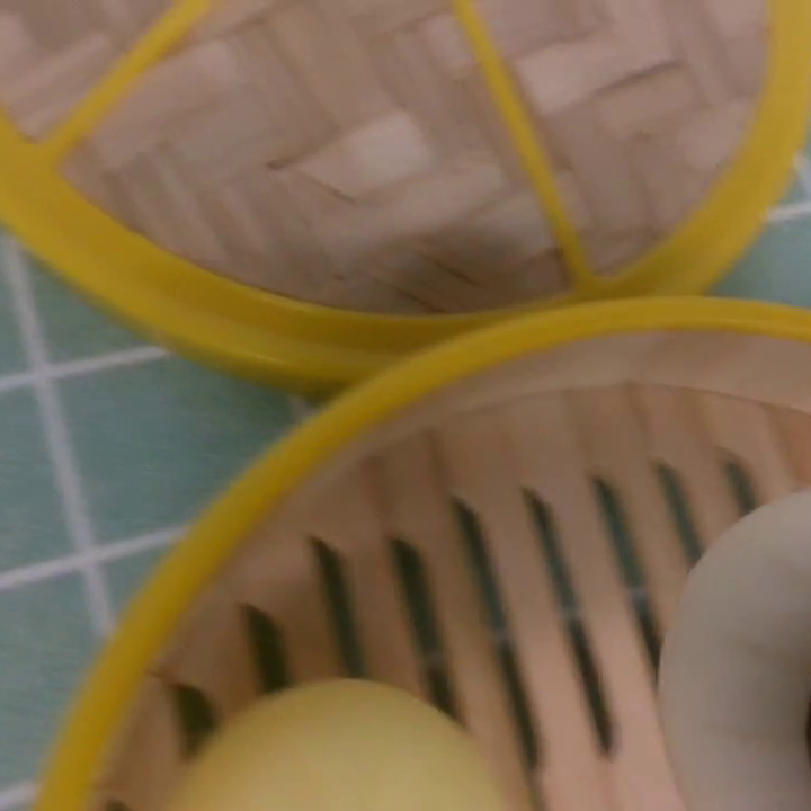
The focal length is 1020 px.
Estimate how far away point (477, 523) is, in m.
0.201
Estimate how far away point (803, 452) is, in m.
0.213
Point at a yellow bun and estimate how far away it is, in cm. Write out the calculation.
Position in the image: (339, 747)
Edges: (207, 745), (474, 745)
Span in pixels = 474 - 207 = 267 px
Physical span ≈ 4.0 cm
Distance from the camera = focal length × physical span / span in pixels = 1020 × 4.0 / 267 = 15.3 cm
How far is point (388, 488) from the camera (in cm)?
19.6
